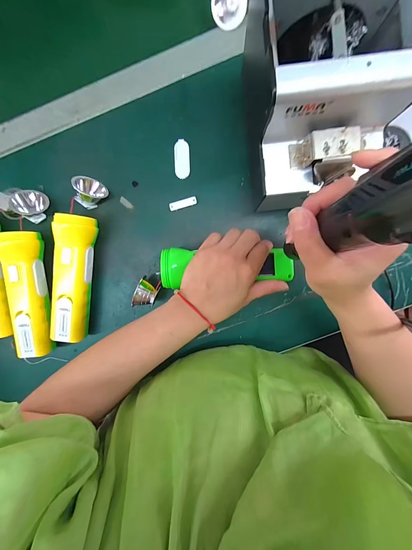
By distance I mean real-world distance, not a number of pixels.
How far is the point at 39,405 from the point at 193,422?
0.505ft

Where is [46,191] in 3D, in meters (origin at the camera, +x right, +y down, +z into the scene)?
(-0.228, -0.119, 0.351)

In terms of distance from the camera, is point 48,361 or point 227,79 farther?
point 48,361

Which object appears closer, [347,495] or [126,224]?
[347,495]

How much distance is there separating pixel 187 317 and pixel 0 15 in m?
1.000

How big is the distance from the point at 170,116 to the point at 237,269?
0.238 meters

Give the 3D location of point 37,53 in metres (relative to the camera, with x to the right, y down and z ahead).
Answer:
(-0.523, -0.686, 0.759)

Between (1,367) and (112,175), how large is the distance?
326 mm

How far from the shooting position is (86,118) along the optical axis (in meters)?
0.340

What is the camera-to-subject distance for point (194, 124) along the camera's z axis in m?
0.336

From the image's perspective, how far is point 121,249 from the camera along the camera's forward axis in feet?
1.140

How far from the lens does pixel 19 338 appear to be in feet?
1.053

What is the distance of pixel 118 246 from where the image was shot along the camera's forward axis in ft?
1.139

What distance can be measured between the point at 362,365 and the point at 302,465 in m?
0.144

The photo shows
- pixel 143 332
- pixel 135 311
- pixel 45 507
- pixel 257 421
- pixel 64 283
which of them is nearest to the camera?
pixel 45 507

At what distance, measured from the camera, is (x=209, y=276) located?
0.888 ft

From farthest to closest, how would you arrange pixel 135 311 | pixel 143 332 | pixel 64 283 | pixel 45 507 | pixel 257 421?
pixel 135 311 → pixel 64 283 → pixel 143 332 → pixel 257 421 → pixel 45 507

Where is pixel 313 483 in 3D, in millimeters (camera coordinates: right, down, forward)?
(73, 141, 165)

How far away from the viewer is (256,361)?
0.280m

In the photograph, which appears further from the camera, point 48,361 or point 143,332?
point 48,361

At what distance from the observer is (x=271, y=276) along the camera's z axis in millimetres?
302

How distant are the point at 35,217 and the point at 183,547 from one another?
1.262ft

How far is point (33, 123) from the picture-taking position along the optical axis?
35.3cm
